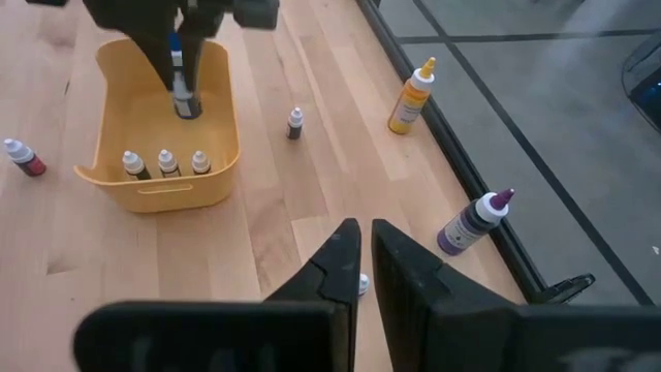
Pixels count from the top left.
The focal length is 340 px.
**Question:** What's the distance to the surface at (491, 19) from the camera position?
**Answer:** ~251 centimetres.

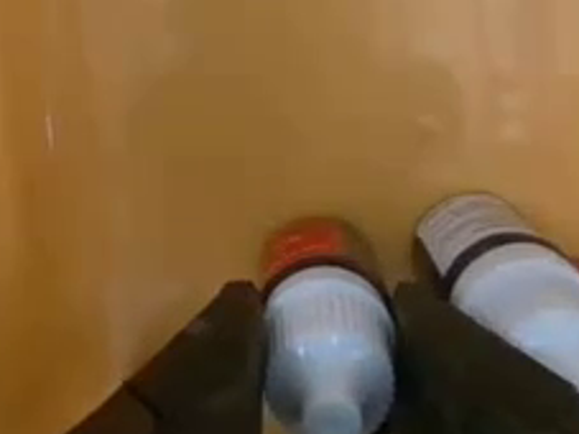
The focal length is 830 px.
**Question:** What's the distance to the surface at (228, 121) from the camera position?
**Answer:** ~12 centimetres.

